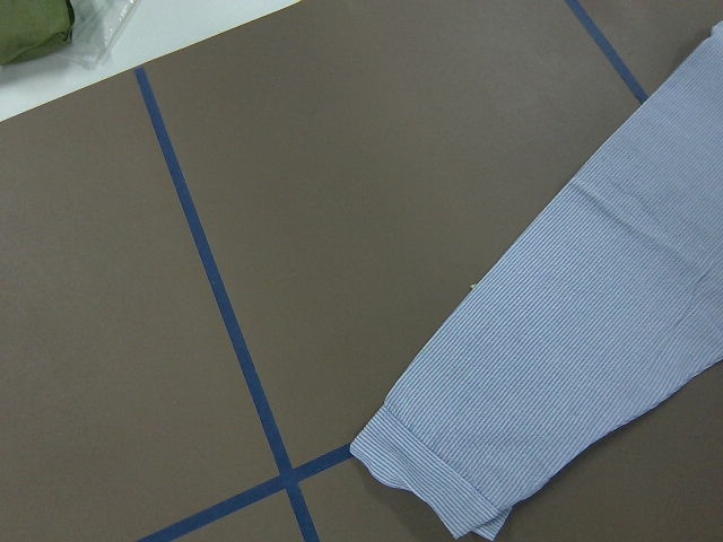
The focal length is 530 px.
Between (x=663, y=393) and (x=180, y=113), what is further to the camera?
(x=180, y=113)

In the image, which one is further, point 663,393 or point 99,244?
point 99,244

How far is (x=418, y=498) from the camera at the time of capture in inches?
14.87

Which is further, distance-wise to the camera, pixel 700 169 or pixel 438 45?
pixel 438 45

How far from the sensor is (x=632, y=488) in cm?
37.0

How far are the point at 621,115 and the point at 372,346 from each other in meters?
0.296

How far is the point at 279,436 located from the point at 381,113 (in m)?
0.287

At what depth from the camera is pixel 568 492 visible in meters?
0.373

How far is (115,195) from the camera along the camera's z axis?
1.508 ft

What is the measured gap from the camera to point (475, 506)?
36.5 cm

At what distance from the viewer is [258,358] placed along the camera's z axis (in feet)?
1.349

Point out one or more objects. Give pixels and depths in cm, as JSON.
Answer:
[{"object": "green bag", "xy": [35, 28], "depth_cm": 58.7}]

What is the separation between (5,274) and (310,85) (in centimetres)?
31.1

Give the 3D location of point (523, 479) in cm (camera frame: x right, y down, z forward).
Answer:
(11.3, 14.4, 36.9)

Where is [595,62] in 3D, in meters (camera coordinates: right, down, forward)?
(0.211, -0.191, 0.473)

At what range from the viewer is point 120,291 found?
0.433m

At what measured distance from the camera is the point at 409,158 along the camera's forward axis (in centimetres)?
45.5

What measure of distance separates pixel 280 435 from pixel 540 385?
0.648 feet
